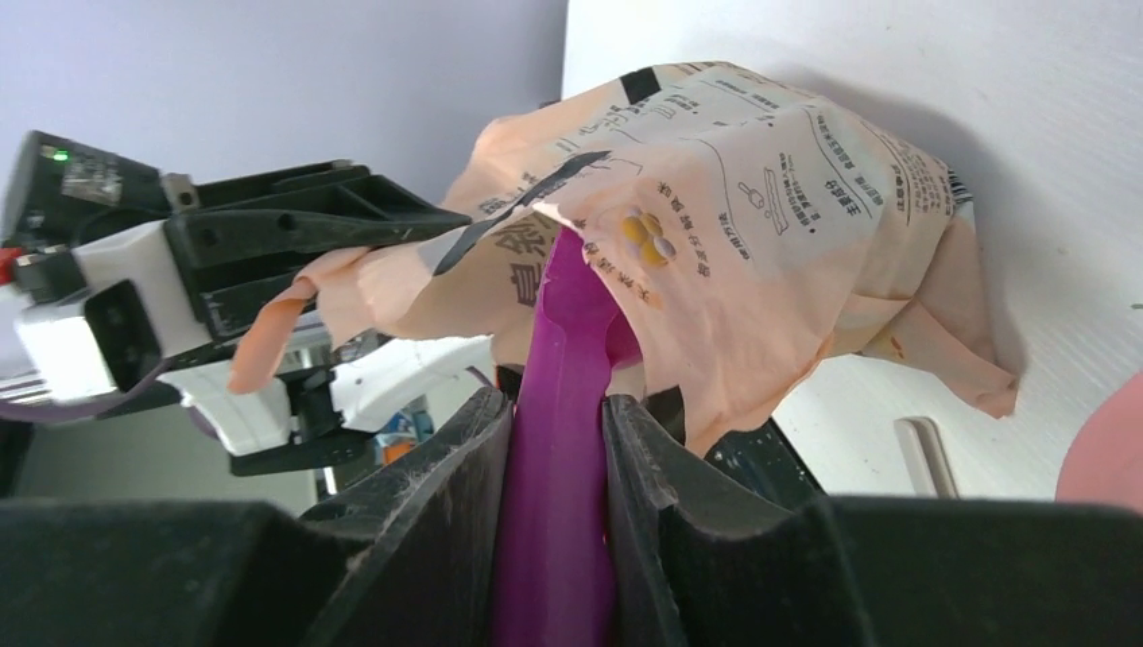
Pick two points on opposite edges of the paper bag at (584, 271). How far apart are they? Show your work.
Actual size ≈ 27.3 cm
Edge pixels: (263, 312), (972, 223)
Size in the image = sqrt((972 - 263)^2 + (312 - 223)^2) = 715 px
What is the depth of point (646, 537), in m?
0.07
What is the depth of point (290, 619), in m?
0.04
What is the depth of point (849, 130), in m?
0.22
